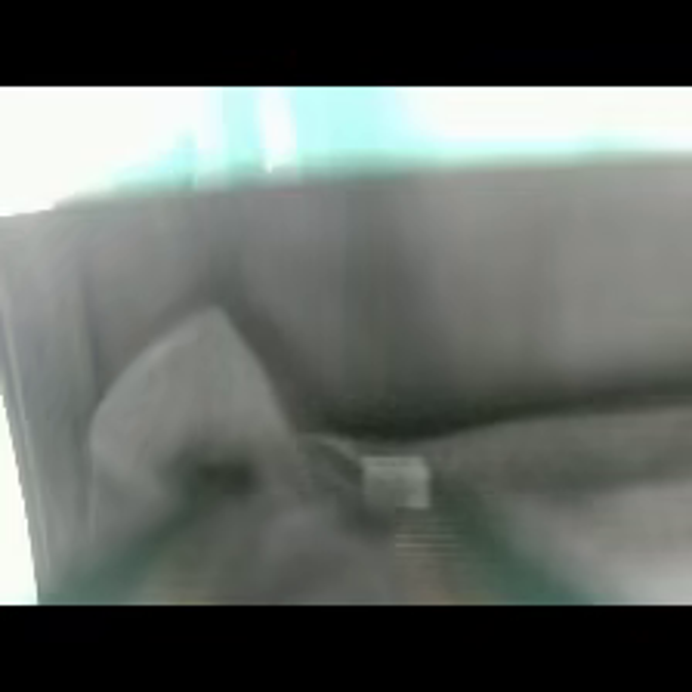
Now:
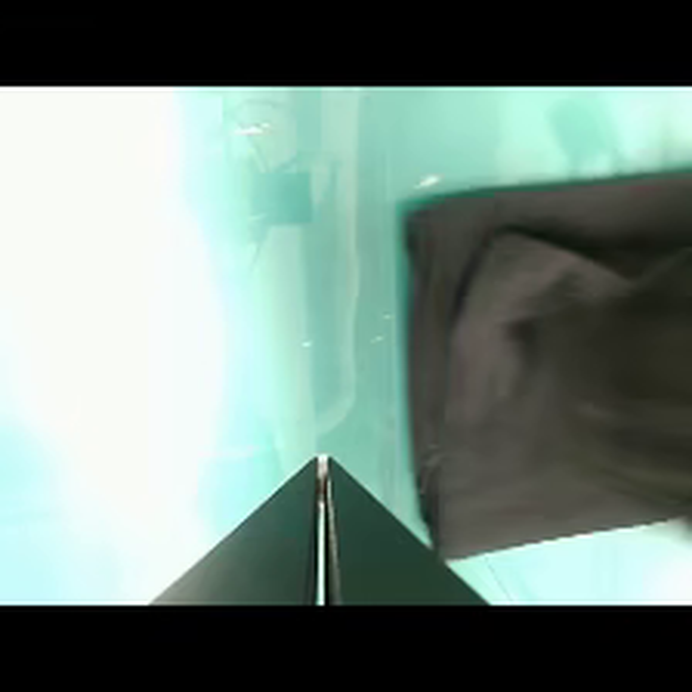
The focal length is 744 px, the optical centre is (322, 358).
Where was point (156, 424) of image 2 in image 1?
out of view
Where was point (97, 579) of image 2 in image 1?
out of view
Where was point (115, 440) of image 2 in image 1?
out of view
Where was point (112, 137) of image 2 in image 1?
out of view
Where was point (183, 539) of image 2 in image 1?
out of view
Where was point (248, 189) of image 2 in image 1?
out of view
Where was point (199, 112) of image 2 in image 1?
out of view
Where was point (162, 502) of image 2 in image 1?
out of view
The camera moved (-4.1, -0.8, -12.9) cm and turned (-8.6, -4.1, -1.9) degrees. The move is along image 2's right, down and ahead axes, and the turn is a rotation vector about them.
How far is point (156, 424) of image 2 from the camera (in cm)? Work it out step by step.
Match in image 1: out of view, so can't triangulate
Depth by eye ≈ 34.6 cm
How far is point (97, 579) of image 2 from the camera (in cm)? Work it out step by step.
Match in image 1: out of view, so can't triangulate
Depth by eye ≈ 37.3 cm
